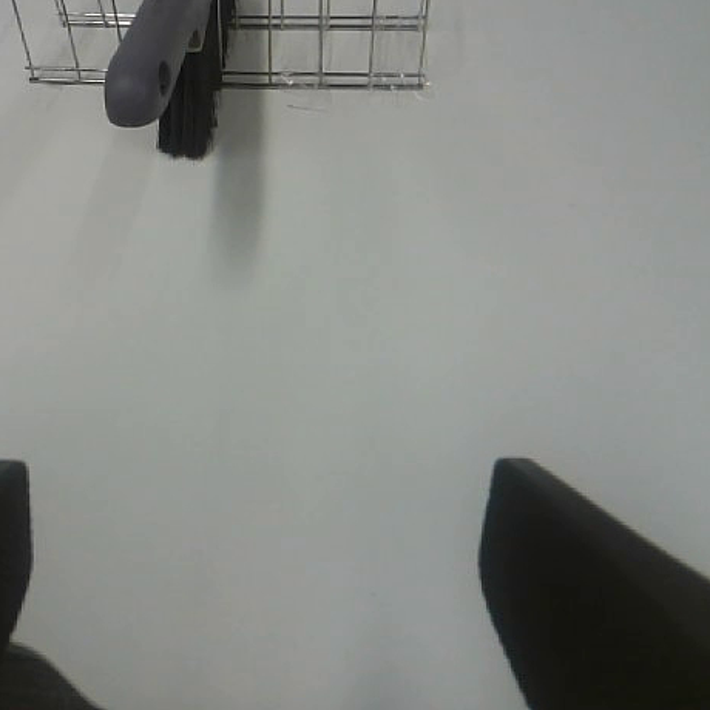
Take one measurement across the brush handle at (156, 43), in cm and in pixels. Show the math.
Physical size: about 2.7 cm
Opposite edges: (128, 28), (182, 57)
Size in pixels = sqrt((182 - 128)^2 + (57 - 28)^2) = 61 px
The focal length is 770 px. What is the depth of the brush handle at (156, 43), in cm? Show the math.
Distance from the camera = focal length * physical size / size in pixels = 770 * 2.7 / 61 = 34.1 cm
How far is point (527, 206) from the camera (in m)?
0.49
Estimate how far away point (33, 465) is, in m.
0.39
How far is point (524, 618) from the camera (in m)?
0.11
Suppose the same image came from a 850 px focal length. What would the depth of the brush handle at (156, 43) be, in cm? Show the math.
Distance from the camera = focal length * physical size / size in pixels = 850 * 2.7 / 61 = 37.6 cm
